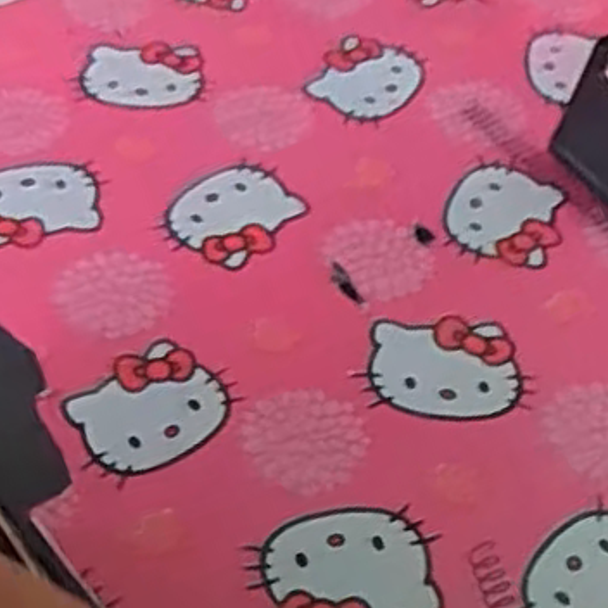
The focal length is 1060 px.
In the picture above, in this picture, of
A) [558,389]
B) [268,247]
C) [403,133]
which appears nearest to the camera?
[558,389]

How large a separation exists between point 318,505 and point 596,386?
0.565ft

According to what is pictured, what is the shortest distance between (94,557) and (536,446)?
0.235 meters

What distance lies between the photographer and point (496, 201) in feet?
2.232

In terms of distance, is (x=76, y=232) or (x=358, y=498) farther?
(x=76, y=232)

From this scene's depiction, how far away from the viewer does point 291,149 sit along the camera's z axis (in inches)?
28.00

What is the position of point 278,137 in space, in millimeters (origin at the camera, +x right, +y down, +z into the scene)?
(-16, -109, 721)

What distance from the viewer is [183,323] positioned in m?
0.607

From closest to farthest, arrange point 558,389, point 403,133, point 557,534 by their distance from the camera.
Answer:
1. point 557,534
2. point 558,389
3. point 403,133

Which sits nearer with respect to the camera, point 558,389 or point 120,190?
point 558,389

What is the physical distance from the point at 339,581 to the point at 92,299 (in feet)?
0.757

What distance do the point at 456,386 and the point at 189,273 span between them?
17.5 centimetres

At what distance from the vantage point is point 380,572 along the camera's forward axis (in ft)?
1.654

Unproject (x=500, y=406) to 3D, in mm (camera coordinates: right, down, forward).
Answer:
(107, 56, 573)

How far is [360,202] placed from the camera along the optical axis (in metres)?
0.673

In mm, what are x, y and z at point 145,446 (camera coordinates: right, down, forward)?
(-83, 75, 552)

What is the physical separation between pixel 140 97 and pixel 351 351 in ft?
0.875

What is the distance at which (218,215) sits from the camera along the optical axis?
67.1cm

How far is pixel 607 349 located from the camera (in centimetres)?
59.8

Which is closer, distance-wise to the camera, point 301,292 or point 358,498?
point 358,498

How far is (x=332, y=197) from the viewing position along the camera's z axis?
2.229 feet

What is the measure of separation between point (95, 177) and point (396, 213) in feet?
0.632

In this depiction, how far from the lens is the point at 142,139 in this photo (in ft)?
2.372
